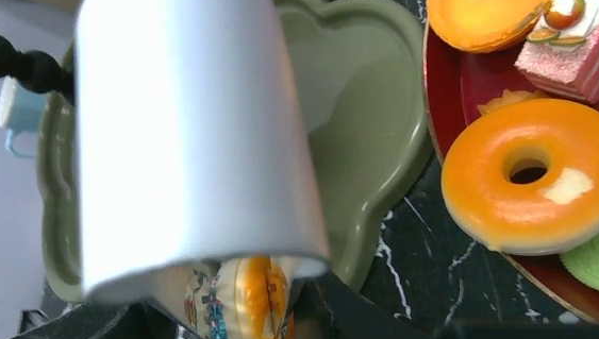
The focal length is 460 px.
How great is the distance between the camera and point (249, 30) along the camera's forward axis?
0.370ft

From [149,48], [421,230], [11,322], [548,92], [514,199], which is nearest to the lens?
[149,48]

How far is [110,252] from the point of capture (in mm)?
85

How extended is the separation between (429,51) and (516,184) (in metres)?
0.100

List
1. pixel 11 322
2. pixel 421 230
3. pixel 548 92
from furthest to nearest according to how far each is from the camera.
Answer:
pixel 11 322 → pixel 421 230 → pixel 548 92

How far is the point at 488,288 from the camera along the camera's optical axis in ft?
0.781

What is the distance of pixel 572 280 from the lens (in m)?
0.203

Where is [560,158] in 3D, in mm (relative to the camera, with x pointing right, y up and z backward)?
(100, 4, -187)

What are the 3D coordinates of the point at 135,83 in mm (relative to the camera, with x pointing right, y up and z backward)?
(-35, 18, -98)

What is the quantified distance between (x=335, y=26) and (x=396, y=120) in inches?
3.87

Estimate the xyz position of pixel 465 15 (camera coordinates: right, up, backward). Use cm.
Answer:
(8.4, 7.8, -24.9)

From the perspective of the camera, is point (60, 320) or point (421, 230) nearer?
point (60, 320)

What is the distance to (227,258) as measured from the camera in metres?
0.089

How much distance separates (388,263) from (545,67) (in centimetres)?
13.3

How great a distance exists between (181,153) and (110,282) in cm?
2.9

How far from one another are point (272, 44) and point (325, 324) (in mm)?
70

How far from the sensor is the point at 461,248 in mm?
253

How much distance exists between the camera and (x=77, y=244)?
0.285 meters

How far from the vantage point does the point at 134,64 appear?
10.0 centimetres

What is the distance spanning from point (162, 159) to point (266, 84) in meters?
0.032

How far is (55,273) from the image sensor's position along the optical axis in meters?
0.267

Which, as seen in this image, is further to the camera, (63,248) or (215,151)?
(63,248)

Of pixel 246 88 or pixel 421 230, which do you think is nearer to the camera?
pixel 246 88
